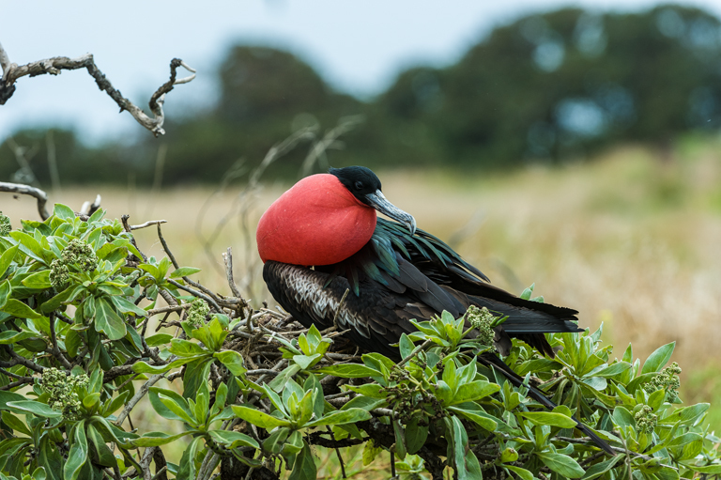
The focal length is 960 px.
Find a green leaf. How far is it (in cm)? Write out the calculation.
Position in the image: (349, 371)
Edges: (313, 370), (380, 373)
Apparent size = sqrt((380 - 313)^2 + (373 - 370)^2) = 67 px
Real size ≈ 9.8 cm
Distance = focal length * real size / apparent size = 960 * 9.8 / 67 = 140.4 cm
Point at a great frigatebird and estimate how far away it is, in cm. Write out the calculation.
Position in the image: (383, 273)
Edges: (262, 217), (611, 451)
Apparent size = sqrt((611 - 262)^2 + (451 - 217)^2) = 420 px
Real size ≈ 73.2 cm
Distance = focal length * real size / apparent size = 960 * 73.2 / 420 = 167.3 cm
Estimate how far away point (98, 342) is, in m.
1.43
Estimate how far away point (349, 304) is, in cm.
161.5
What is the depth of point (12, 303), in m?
1.40
